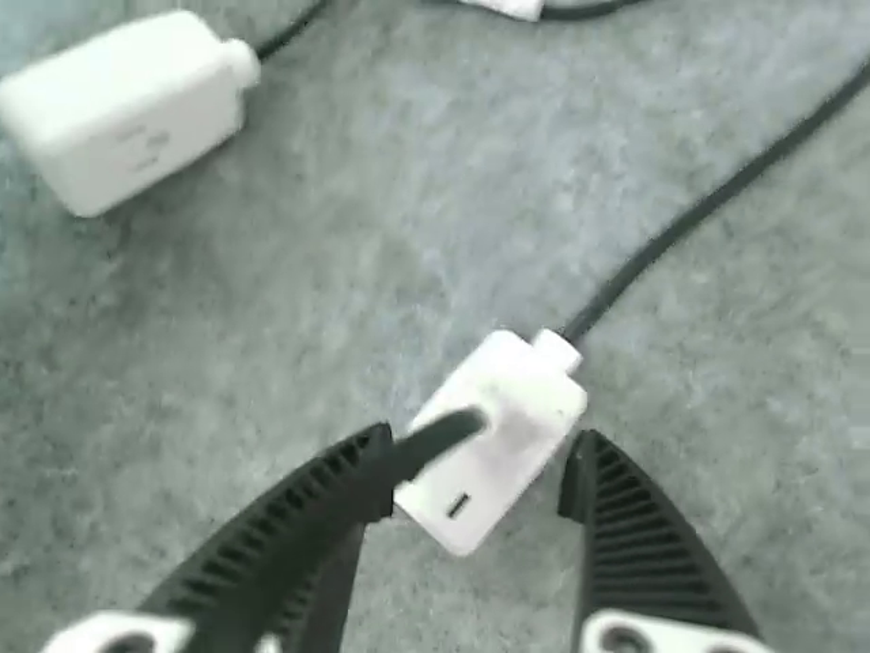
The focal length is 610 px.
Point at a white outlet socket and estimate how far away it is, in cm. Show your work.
Position in the image: (492, 433)
Endpoints: (413, 520), (565, 340)
Size in pixels = √((565 − 413)² + (520 − 340)²) = 236 px
Real size ≈ 5.8 cm
Depth = focal length × real size / size in pixels = 610 × 5.8 / 236 = 15.0 cm
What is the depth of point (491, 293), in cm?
16.7
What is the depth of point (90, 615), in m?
0.16
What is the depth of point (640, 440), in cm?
16.8
